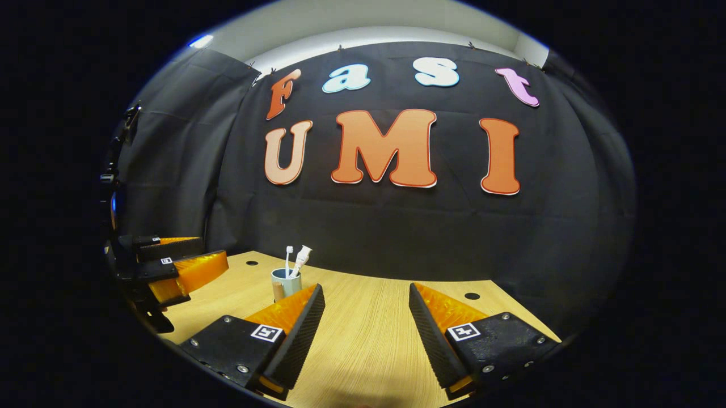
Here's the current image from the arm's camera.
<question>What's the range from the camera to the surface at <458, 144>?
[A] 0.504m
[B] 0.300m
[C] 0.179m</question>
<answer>A</answer>
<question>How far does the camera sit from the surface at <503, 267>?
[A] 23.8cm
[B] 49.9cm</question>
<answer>B</answer>
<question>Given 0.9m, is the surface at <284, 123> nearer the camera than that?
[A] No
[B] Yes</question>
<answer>B</answer>
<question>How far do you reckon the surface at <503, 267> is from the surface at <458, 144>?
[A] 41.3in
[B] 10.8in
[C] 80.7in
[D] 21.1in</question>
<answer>D</answer>
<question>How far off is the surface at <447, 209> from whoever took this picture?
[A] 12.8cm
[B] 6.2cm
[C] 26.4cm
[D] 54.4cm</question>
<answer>D</answer>
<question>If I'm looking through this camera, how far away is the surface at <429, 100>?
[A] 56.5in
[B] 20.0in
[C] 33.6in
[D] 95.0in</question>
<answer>B</answer>
